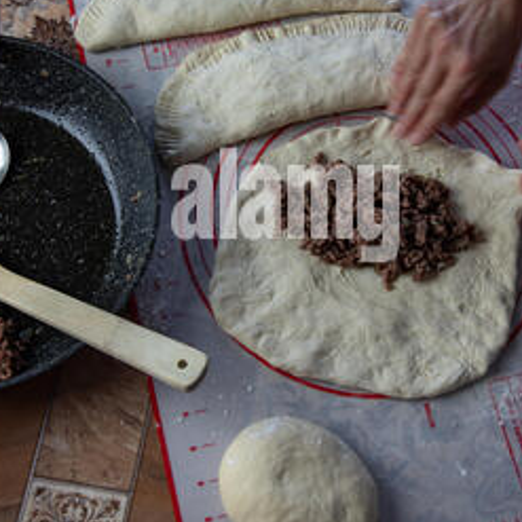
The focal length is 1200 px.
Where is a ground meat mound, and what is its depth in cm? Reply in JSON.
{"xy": [415, 229], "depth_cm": 98.3}
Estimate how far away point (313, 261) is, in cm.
98.1
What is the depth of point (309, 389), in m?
0.948
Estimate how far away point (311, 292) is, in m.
0.972
